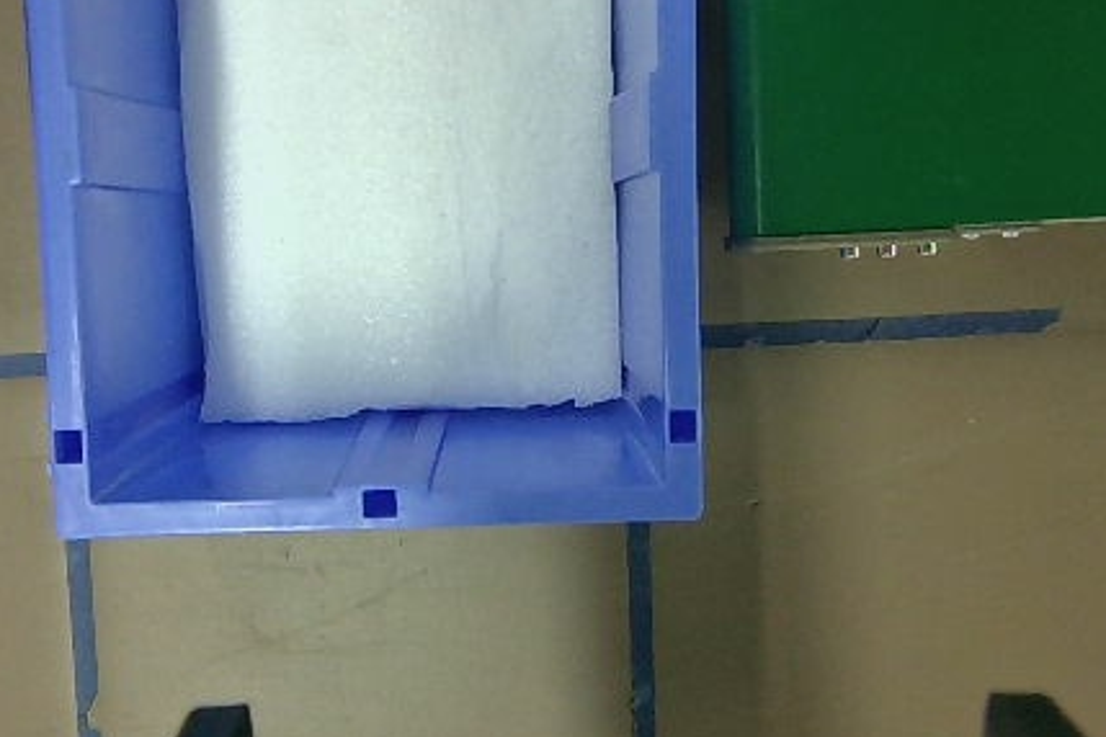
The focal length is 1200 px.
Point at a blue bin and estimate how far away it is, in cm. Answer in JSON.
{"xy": [140, 467], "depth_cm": 40.7}
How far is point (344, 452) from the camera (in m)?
0.428
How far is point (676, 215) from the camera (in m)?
0.373
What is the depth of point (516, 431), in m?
0.455
